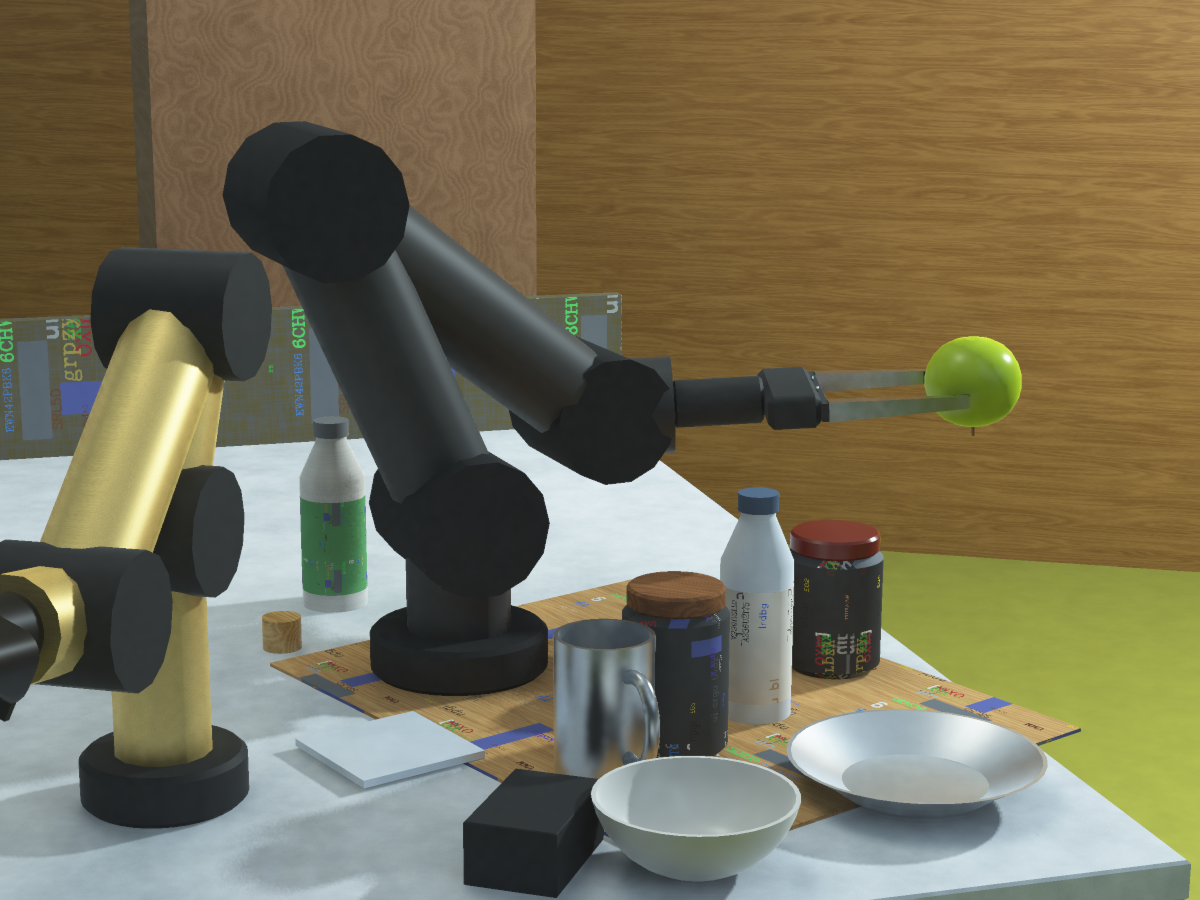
Question: What's the depth to the bottle at (333, 522)? In meters, please.
Answer: I'd estimate 1.86 m.

Question: What's the distance to pixel (1167, 516) from the camera position? In meters, please.
Answer: Roughly 4.25 m from the viewpoint.

Question: Is the box at (531, 833) set back farther from the camera than the tile at (389, 749)? Return a boolean.
Answer: false

Question: How far does the bottle at (333, 522) sit from the mug at (604, 696)? In meters, please.
Answer: Just about 0.47 m.

Question: Say the depth of pixel (727, 599). In meters, please.
Answer: Approximately 1.60 m.

Question: Which of the mug at (604, 696) and pixel (971, 247) is at the greater distance from the camera?
Answer: Pixel (971, 247) lies farther out.

Question: How far is the tile at (389, 749) located from pixel (179, 409)? In meters, please.
Answer: 0.31 m

Question: Which is further off, pixel (698, 441) or pixel (129, 857)?
Answer: Pixel (698, 441).

